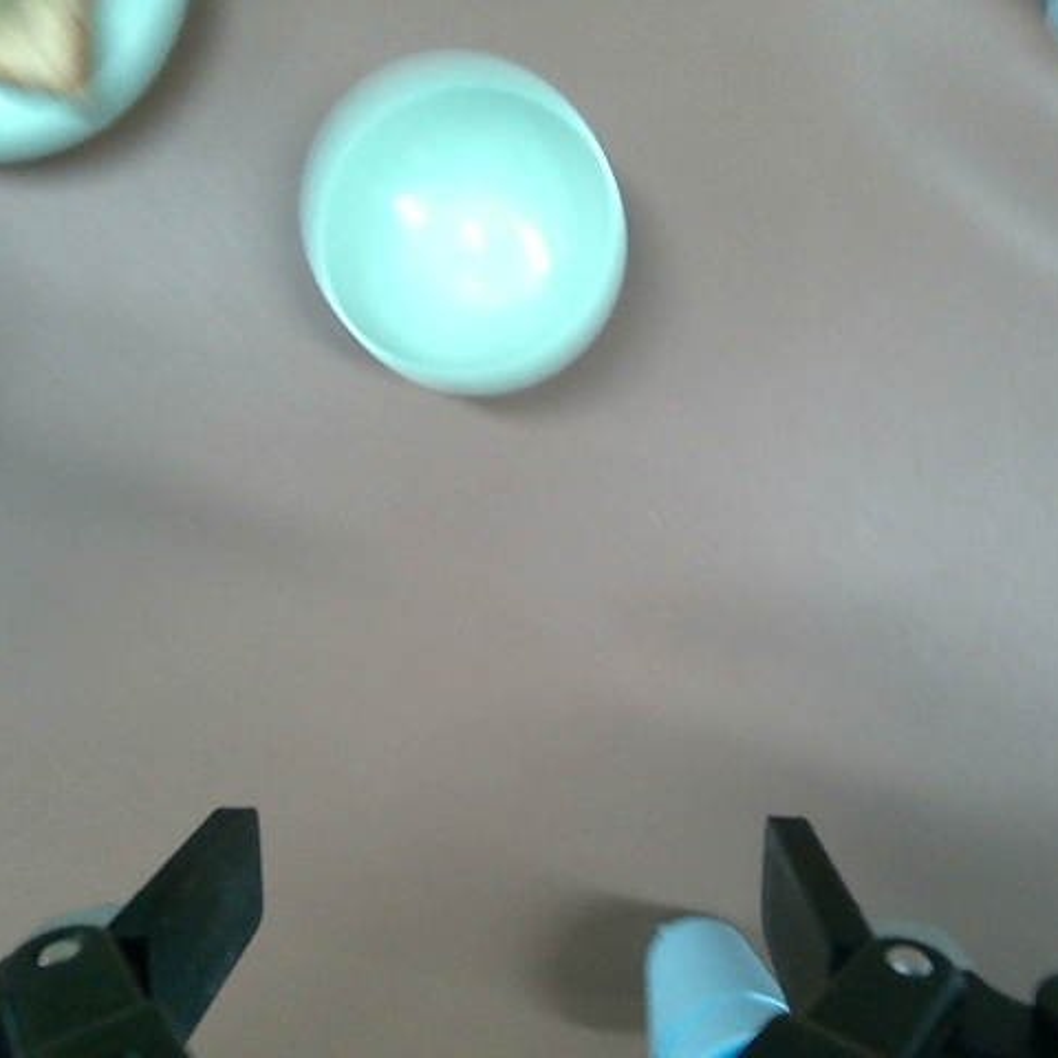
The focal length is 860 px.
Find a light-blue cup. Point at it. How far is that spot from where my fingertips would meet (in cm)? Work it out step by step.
Where the fingertips would meet: pixel (513, 861), depth ≈ 16.4 cm
Light-blue cup: pixel (463, 230), depth ≈ 40.9 cm
Ahead = object depth − fingertip depth = 40.9 − 16.4 = 24.5 cm
Right of the fingertips ≈ -3.9 cm
Down from the fingertips ≈ -21.0 cm
Total distance = √(ahead² + right² + down²) = √(24.5² + (-3.9)² + (-21.0)²) = 32.5 cm
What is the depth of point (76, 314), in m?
0.416
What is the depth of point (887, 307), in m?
0.440
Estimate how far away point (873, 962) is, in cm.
10.5
